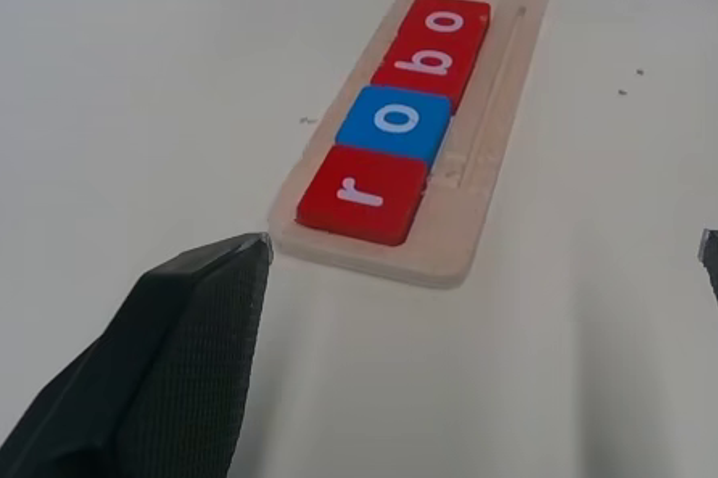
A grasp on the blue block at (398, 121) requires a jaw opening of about 3.3 cm.
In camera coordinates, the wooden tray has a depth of 18.6 cm.
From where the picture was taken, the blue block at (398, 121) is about 21.3 cm away.
